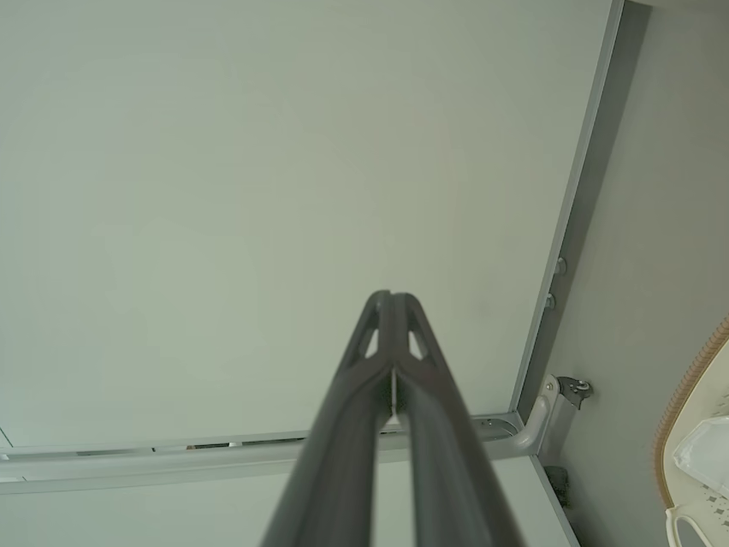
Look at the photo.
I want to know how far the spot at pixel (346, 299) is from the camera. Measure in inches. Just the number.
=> 31.6
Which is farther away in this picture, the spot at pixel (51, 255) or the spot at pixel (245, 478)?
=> spot at pixel (245, 478)
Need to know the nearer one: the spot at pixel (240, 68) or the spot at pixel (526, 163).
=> spot at pixel (240, 68)
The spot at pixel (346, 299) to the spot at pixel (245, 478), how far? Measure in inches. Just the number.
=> 16.5
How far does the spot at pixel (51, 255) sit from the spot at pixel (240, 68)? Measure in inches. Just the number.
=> 17.0
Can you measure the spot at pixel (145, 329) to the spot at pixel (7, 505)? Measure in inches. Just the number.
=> 17.2
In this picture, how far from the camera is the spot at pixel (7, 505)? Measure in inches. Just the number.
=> 31.1
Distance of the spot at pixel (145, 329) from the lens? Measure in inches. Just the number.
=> 30.7
